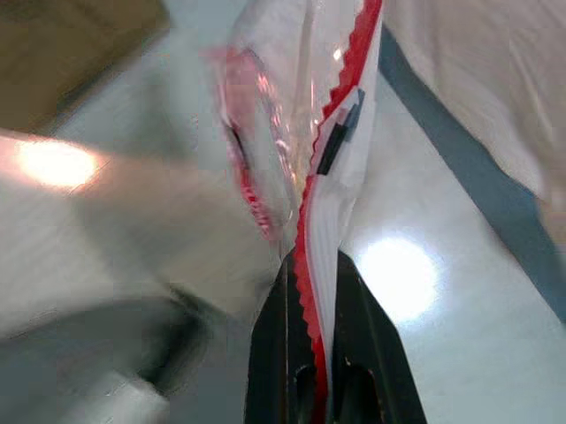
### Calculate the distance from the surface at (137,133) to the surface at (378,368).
Approx. 93.5 centimeters.

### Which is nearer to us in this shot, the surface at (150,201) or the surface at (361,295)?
The surface at (361,295).

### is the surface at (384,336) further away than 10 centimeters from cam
Nope.

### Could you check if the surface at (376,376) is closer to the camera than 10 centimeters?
Yep.

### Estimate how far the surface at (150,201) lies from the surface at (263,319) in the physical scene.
Approx. 87.0 centimeters.

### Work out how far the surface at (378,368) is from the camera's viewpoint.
Approx. 6.4 centimeters.

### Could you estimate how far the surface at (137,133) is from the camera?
Approx. 89.1 centimeters.

